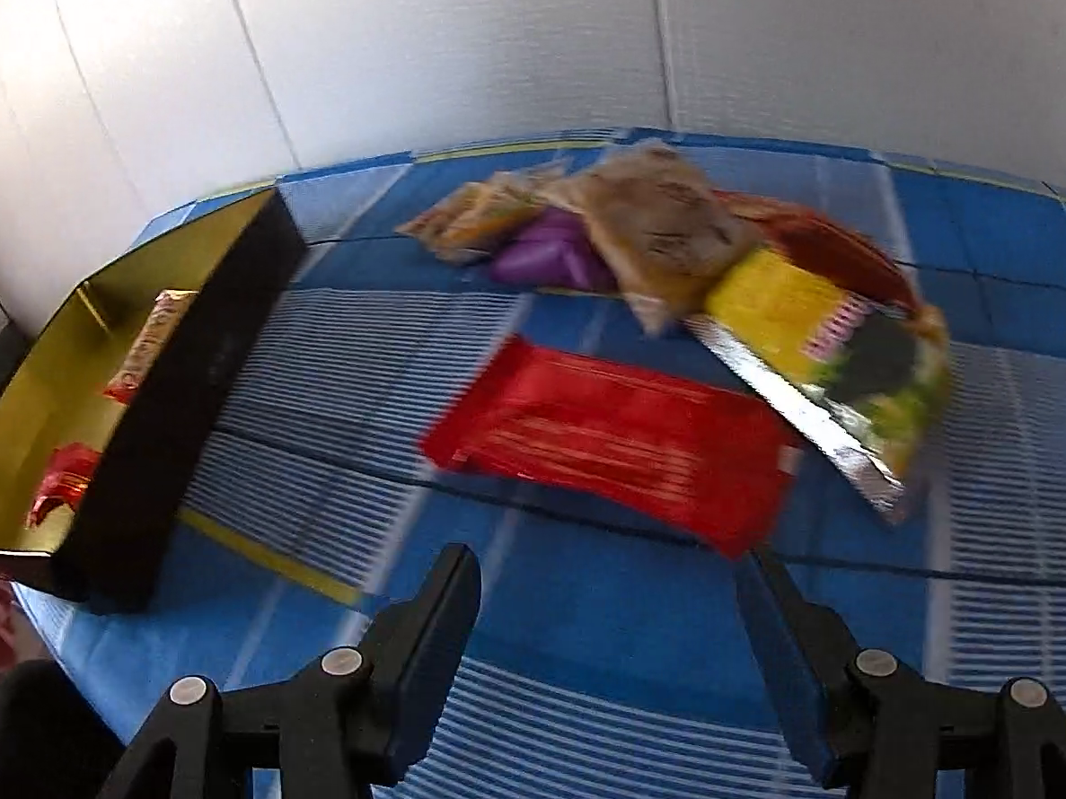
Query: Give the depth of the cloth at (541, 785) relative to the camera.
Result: Approx. 0.117 metres
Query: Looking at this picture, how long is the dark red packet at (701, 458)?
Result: Approx. 0.114 metres
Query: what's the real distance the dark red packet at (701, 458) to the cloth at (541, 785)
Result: Approx. 0.104 metres
